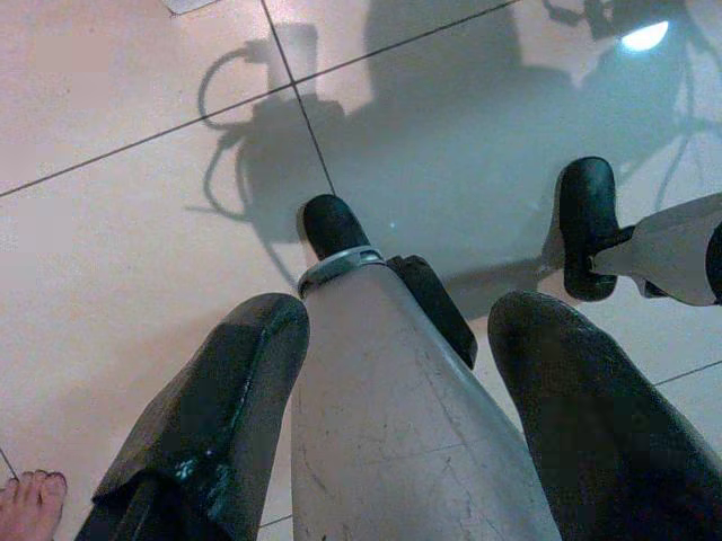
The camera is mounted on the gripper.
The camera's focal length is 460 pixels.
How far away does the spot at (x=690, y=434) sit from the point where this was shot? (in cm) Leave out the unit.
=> 6.2
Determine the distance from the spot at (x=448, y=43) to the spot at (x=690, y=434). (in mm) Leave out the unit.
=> 590
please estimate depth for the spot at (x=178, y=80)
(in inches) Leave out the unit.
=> 21.8
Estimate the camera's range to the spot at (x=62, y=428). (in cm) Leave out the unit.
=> 65.2
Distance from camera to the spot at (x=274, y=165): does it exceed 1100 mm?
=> Nope.
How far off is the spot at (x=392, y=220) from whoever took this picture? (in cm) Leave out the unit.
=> 60.8
